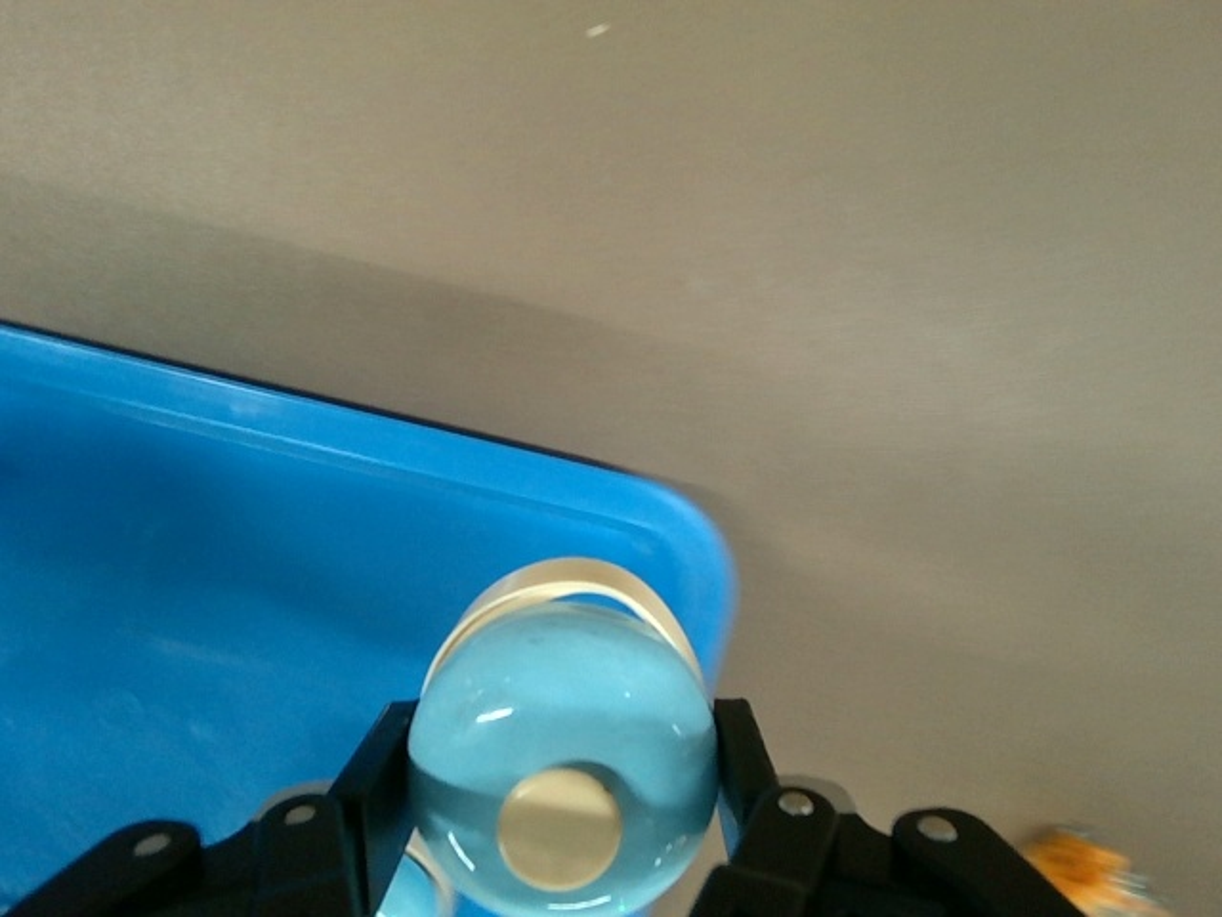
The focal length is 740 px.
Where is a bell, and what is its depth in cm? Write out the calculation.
Position in the image: (562, 746)
Endpoints: (409, 740), (714, 734)
Apparent span = √((714 − 409)² + (740 − 734)²) = 305 px
Actual span ≈ 5.5 cm
Depth = focal length × actual span ÷ apparent span = 740 × 5.5 ÷ 305 = 13.3 cm
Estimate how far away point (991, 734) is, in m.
0.270
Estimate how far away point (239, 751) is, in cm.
26.5
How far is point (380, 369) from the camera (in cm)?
24.4
